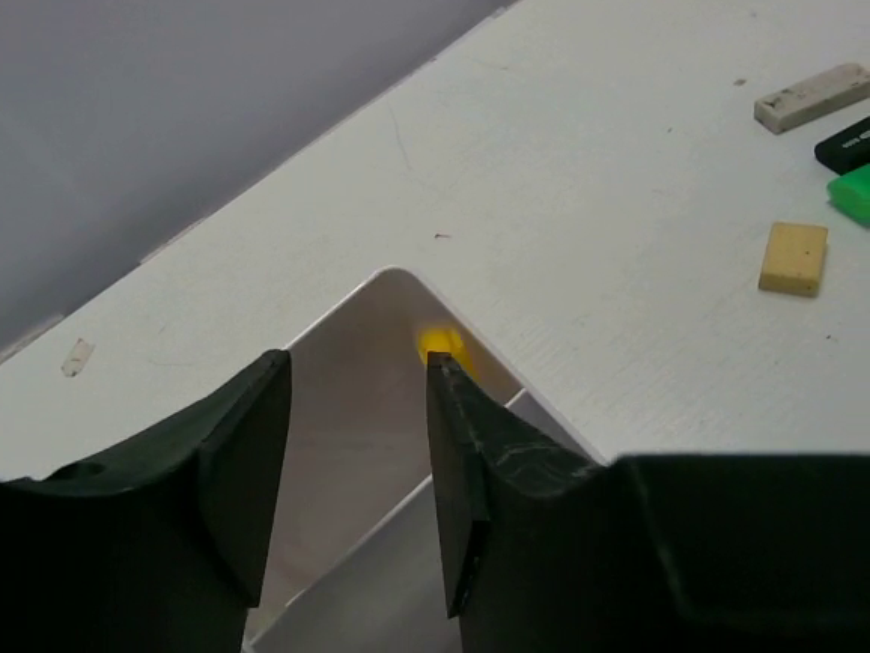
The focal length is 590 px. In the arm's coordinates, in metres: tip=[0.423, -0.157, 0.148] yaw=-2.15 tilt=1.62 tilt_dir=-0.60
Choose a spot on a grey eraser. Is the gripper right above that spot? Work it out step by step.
Grey eraser: pixel (821, 95)
Spot straight below the gripper: (474, 546)
Offset right in the picture ≈ 0.218 m
Offset up in the picture ≈ 0.207 m
Picture right, in the arm's axes = (cos(yaw), sin(yaw)) = (cos(-2.15), sin(-2.15)) = (-0.547, -0.837)
Picture up, in the arm's axes = (-sin(yaw), cos(yaw)) = (0.837, -0.547)
Move = offset right × picture right + offset up × picture up = 0.218 × (-0.547, -0.837) + 0.207 × (0.837, -0.547) = (0.054, -0.296) m
New position = tip + move = (0.423, -0.157) + (0.054, -0.296) = (0.477, -0.453) m
Length of the move = √(0.054² + (-0.296)²) = 0.301 m
Lined up (within 0.02 m)? 0.301 ≥ 0.02, so no
